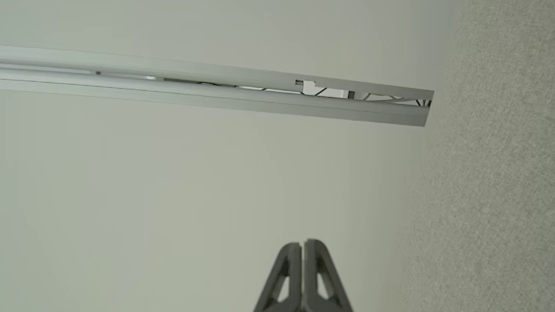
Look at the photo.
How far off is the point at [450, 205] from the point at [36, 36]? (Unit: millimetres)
685 millimetres
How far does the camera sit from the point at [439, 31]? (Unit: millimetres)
602 millimetres
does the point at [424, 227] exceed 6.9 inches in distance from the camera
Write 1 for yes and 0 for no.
1
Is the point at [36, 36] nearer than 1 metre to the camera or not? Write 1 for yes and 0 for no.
1
